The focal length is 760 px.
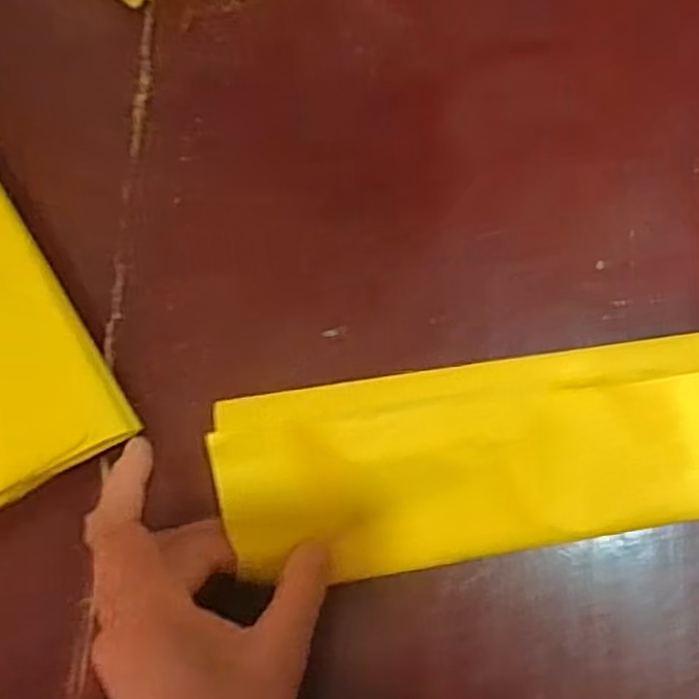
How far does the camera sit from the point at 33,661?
0.389m

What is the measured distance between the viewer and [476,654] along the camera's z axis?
1.189 feet

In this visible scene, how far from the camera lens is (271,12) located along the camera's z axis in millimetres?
450

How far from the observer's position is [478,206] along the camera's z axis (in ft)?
1.348

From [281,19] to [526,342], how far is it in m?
0.220

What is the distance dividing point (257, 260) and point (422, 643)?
0.214 metres

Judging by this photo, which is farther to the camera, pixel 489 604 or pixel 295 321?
pixel 295 321

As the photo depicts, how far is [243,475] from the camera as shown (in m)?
0.354

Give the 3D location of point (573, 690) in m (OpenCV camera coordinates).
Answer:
(0.110, 0.169, 0.345)

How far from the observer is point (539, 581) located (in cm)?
35.9

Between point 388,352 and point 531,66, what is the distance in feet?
0.595

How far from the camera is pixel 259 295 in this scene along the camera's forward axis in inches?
16.21

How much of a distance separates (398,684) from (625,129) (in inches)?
12.64

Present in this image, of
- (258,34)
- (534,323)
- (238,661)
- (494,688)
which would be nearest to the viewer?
(238,661)

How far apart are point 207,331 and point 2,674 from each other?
0.189 meters

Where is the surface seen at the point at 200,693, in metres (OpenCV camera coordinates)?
(-0.056, 0.135, 0.301)

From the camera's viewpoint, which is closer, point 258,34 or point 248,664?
point 248,664

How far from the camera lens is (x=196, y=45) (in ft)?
1.475

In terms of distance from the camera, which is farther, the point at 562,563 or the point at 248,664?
the point at 562,563

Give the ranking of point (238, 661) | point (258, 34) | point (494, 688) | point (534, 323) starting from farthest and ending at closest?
1. point (258, 34)
2. point (534, 323)
3. point (494, 688)
4. point (238, 661)

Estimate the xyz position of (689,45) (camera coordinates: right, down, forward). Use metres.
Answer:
(0.194, -0.172, 0.419)

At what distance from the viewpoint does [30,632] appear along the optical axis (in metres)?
0.394

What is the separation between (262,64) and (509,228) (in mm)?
158
